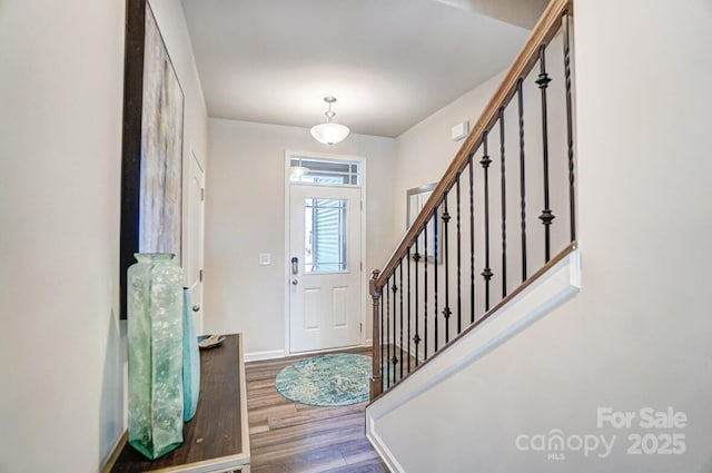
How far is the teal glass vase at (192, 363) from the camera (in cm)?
96.4
